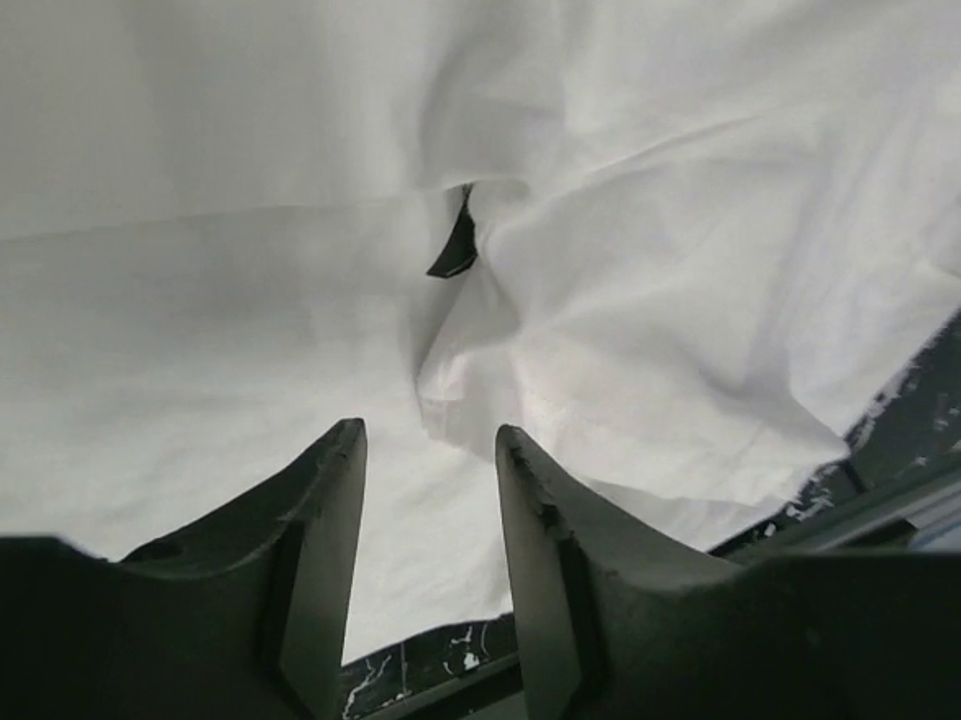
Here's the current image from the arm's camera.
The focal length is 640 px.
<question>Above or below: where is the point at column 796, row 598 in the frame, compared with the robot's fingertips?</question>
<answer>In the frame, the point at column 796, row 598 is below the robot's fingertips.</answer>
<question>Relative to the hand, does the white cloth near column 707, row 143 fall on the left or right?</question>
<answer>right</answer>
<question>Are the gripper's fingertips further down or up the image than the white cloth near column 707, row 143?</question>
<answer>The gripper's fingertips are further down in the image.</answer>
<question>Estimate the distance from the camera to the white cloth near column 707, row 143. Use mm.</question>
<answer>It's about 180 mm away.</answer>
